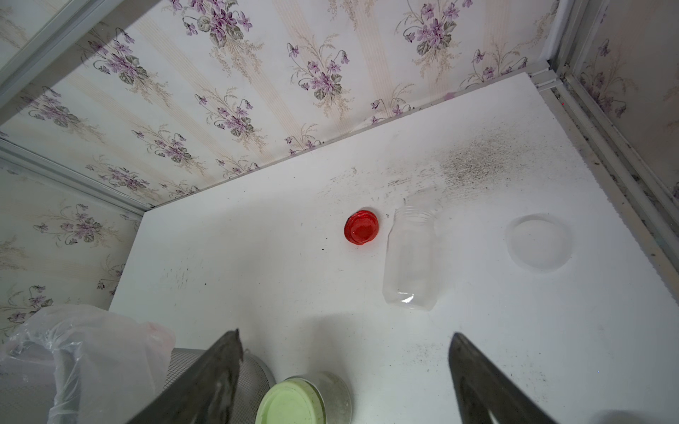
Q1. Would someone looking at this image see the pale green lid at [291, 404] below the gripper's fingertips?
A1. Yes.

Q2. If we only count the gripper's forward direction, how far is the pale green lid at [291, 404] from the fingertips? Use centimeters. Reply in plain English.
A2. Projected onto the approach axis, the distance from the fingertips to the pale green lid at [291, 404] comes to 8.6 cm.

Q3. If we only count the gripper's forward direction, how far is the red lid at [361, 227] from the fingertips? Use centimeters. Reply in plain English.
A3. Projected onto the approach axis, the distance from the fingertips to the red lid at [361, 227] comes to 31.9 cm.

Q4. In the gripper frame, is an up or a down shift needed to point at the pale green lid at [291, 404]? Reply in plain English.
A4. In the gripper's frame, pointing straight at the pale green lid at [291, 404] requires the gripper to move down.

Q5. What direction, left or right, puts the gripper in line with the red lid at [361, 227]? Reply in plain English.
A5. To reach the red lid at [361, 227], the hand has to go right.

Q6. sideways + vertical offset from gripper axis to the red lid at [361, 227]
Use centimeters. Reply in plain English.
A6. The alignment correction needed for the red lid at [361, 227] in gripper coordinates is 3.4 cm to the right and 13.4 cm down.

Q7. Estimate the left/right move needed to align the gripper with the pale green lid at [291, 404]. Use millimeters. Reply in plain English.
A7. The lateral shift required before the jaws line up with the pale green lid at [291, 404] is 59 mm to the left.

